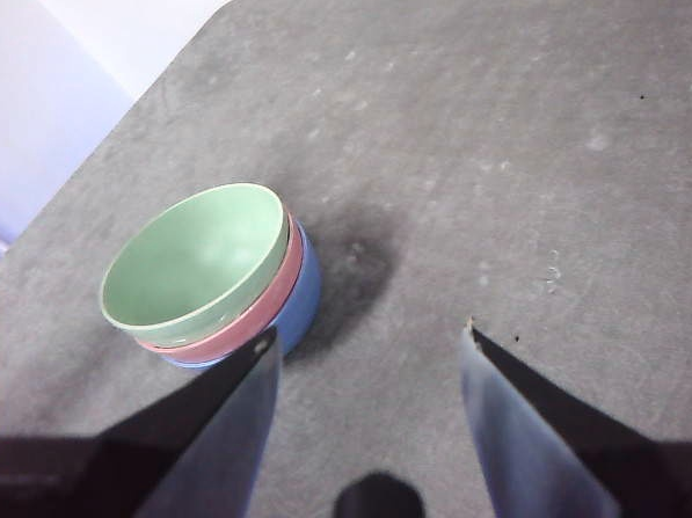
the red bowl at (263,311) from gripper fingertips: 24cm.
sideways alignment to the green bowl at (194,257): 16cm to the left.
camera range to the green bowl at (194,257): 48cm.
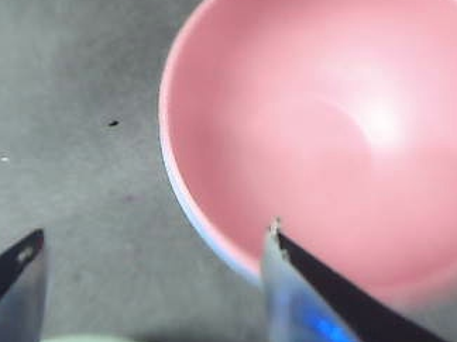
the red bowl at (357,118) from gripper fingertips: 23cm.
